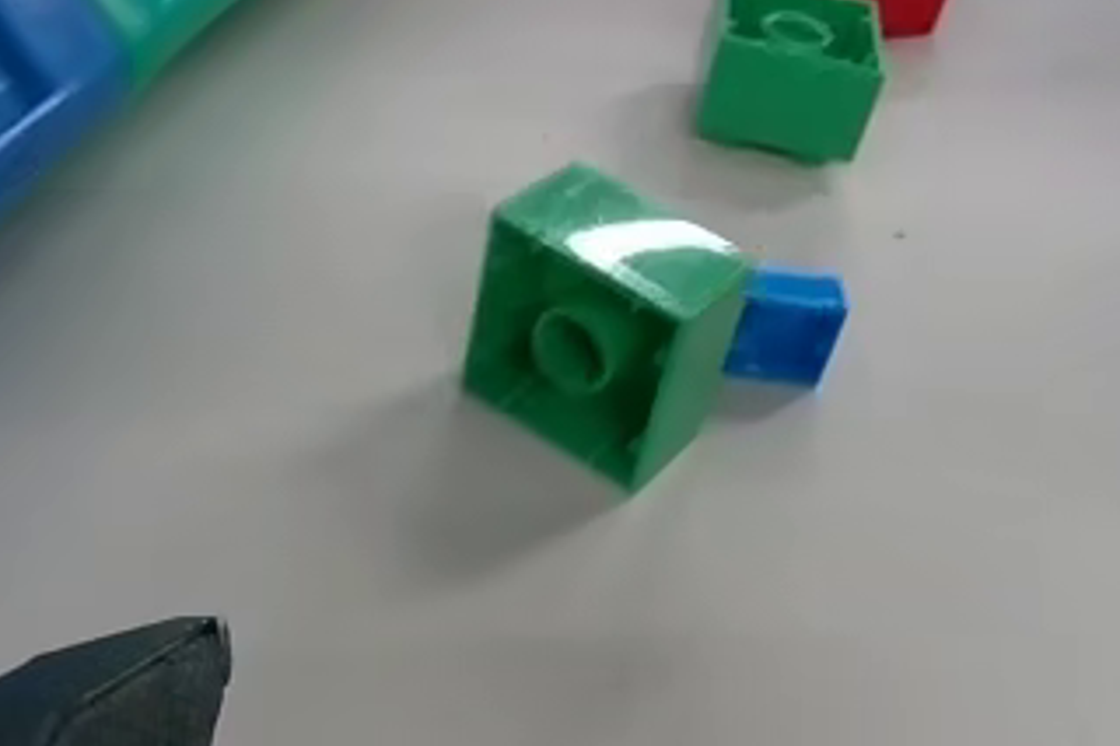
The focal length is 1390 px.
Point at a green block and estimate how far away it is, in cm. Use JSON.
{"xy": [610, 302], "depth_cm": 19.2}
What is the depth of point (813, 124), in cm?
26.5
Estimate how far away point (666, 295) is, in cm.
18.5
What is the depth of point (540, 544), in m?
0.196
